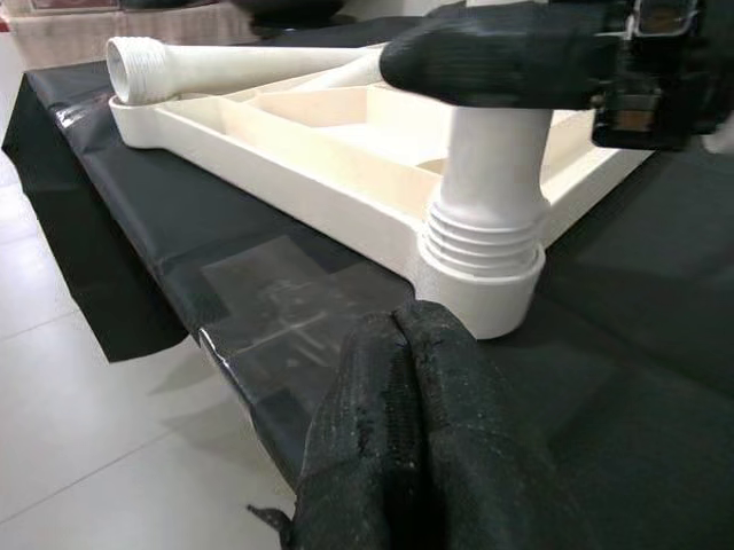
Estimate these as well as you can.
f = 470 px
Compute the depth of the spot at pixel (708,101) in camera coordinates.
=> 11.1 cm
Tell me how far into the scene the spot at pixel (371,108) sits, measured from the camera.
=> 39.8 cm
Could you check which is nearer to the camera, the spot at pixel (116,148) or the spot at pixel (673,499)?
=> the spot at pixel (673,499)
From where this photo was taken, how far away is the spot at pixel (153,118)?
=> 33.9 cm
What distance is the spot at pixel (387,201) from the camera at?
=> 24.2 cm
